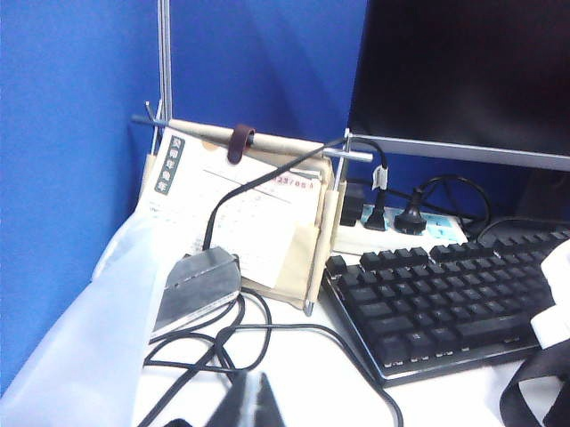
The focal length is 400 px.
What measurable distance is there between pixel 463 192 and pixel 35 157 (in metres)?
0.526

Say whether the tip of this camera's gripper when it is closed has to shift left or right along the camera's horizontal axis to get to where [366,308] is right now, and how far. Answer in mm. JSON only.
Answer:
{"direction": "right", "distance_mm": 74}

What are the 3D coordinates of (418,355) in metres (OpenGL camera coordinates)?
(0.099, -0.111, -0.320)

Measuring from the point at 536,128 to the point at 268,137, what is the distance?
0.295 metres

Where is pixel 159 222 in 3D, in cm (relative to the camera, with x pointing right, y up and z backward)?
(-13.2, -0.8, -40.3)

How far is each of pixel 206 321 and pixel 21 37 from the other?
0.806 feet

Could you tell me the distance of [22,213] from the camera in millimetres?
256

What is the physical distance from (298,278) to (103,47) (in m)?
0.272

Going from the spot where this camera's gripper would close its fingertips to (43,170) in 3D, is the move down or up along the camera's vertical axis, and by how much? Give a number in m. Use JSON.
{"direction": "up", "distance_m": 0.068}

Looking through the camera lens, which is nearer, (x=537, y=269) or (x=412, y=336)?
(x=412, y=336)

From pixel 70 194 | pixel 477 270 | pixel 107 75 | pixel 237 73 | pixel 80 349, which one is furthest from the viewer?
pixel 237 73

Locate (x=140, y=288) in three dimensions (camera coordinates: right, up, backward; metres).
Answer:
(-0.123, -0.060, -0.327)

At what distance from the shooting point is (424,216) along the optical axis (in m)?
0.552

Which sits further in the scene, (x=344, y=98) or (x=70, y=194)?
(x=344, y=98)

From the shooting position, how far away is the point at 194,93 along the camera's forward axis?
566 millimetres

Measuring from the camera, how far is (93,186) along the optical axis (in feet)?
1.173

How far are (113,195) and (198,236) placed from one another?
0.306ft

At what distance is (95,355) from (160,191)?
0.179 m

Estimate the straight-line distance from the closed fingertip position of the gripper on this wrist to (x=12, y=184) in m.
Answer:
0.223

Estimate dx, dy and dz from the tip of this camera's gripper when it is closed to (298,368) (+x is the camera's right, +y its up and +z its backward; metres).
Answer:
(0.014, -0.084, -0.226)

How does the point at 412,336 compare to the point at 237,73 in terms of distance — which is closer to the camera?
the point at 412,336

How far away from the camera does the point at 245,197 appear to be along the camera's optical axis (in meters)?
0.398

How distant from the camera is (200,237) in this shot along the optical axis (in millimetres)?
400

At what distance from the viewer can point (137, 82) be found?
45.0 centimetres

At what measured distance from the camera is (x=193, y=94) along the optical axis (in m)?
0.567

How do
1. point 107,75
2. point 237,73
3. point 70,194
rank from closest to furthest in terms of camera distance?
point 70,194 < point 107,75 < point 237,73

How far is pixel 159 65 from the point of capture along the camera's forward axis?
0.532 metres
